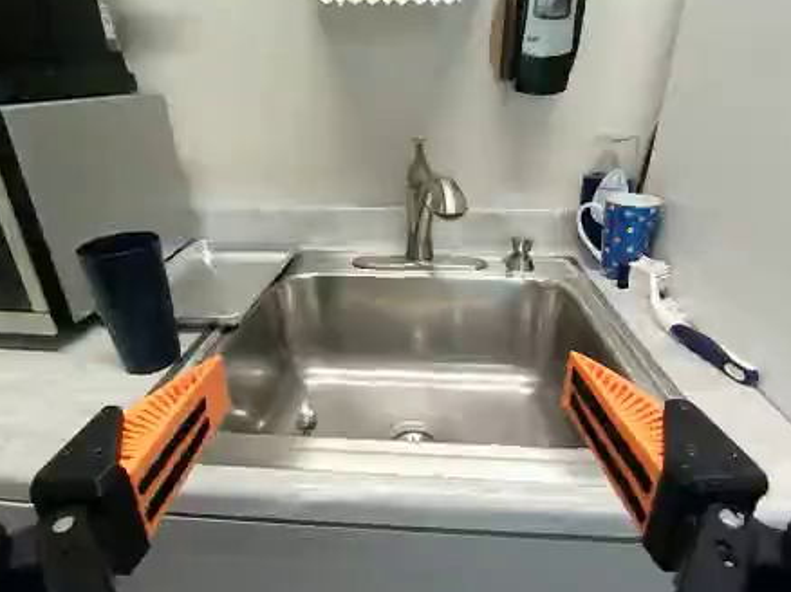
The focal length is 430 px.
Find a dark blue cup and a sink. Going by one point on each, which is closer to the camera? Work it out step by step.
Dark blue cup: pixel (132, 302), depth: about 51.7 cm
Sink: pixel (502, 361), depth: about 83.2 cm
Compare the depths: 51.7 < 83.2
Answer: dark blue cup
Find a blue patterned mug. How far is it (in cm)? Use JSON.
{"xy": [631, 235], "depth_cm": 73.0}
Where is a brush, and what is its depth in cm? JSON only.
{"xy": [708, 347], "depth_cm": 55.1}
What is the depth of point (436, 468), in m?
0.42
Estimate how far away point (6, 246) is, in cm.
53.4
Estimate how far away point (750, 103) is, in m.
0.54
